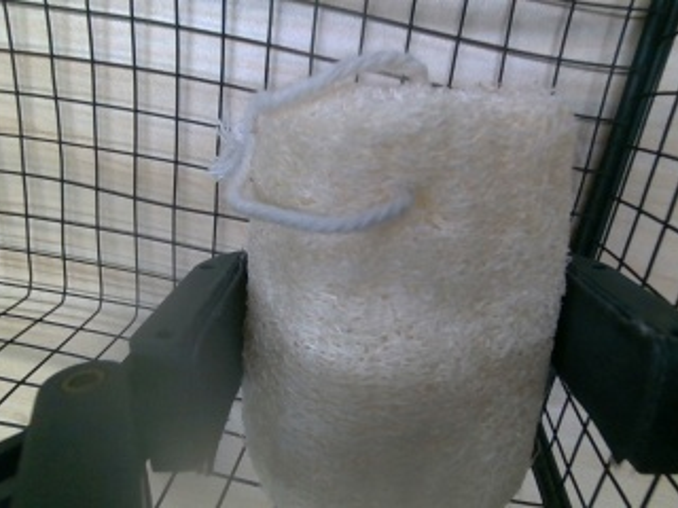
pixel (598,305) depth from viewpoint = 3 inches
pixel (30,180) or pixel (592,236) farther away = pixel (30,180)
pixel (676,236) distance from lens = 5 inches
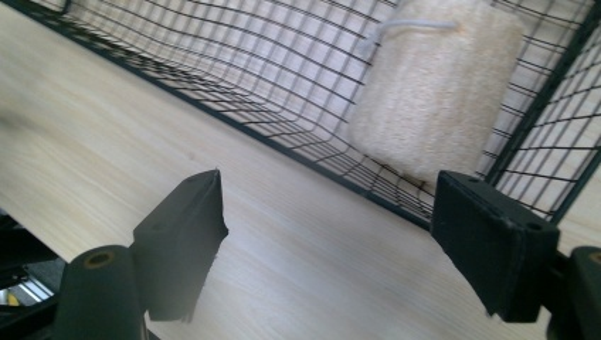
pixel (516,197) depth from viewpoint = 7 inches
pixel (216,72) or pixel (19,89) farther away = pixel (19,89)
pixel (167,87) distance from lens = 6 inches
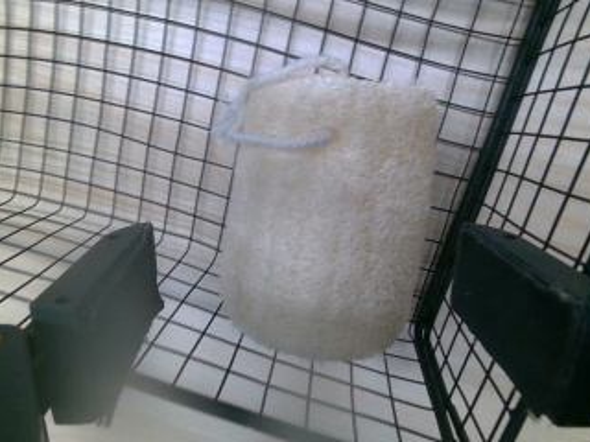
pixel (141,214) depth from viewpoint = 7 inches
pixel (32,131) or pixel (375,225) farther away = pixel (32,131)
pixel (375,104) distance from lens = 4 inches
